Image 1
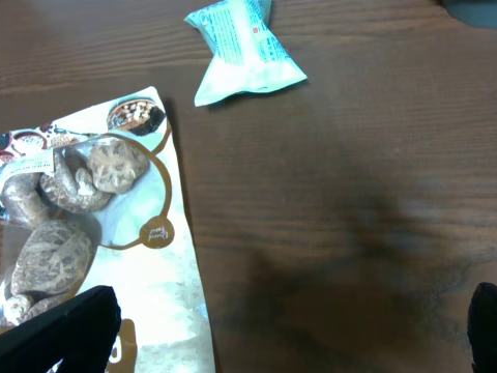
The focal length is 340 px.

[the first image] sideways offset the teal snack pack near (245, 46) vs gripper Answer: Around 0.024 meters left.
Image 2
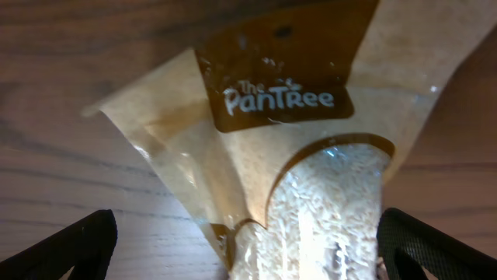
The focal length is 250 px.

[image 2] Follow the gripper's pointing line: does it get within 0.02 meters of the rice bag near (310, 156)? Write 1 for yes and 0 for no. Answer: 0
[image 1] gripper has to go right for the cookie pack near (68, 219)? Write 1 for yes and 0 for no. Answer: 0
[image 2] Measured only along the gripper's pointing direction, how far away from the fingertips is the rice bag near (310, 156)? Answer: 0.025 meters or so.
